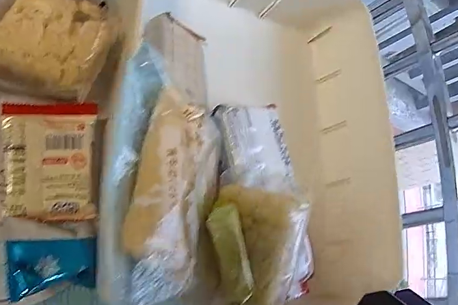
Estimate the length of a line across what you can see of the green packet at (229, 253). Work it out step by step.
Real size ≈ 6.4 cm
Endpoints: (219, 203), (241, 304)
Size in pixels = √((241 − 219)² + (304 − 203)²) = 103 px
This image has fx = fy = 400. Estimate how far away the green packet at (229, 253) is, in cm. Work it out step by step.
Distance = focal length × real size ÷ size in pixels = 400 × 6.4 ÷ 103 = 24.9 cm
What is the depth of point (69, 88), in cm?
24.0
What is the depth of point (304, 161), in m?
0.398
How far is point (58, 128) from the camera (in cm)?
26.2
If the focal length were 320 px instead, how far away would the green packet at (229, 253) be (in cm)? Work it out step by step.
Distance = focal length × real size ÷ size in pixels = 320 × 6.4 ÷ 103 = 19.9 cm
